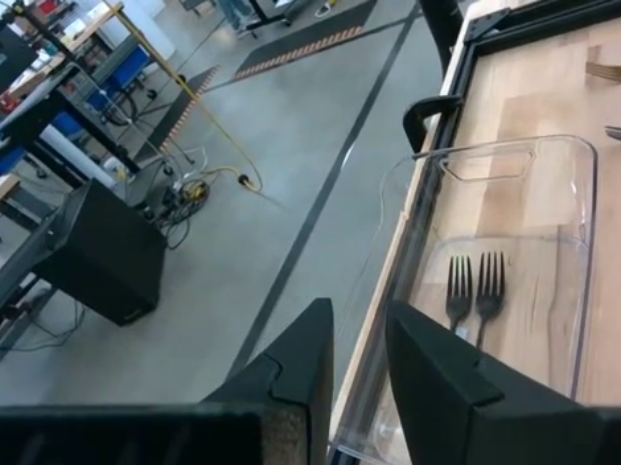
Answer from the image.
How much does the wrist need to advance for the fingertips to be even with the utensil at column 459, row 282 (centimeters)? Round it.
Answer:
~26 centimeters
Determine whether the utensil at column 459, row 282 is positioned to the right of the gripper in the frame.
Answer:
yep
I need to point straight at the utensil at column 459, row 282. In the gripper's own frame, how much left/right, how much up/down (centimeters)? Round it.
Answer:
right: 12 centimeters / down: 11 centimeters
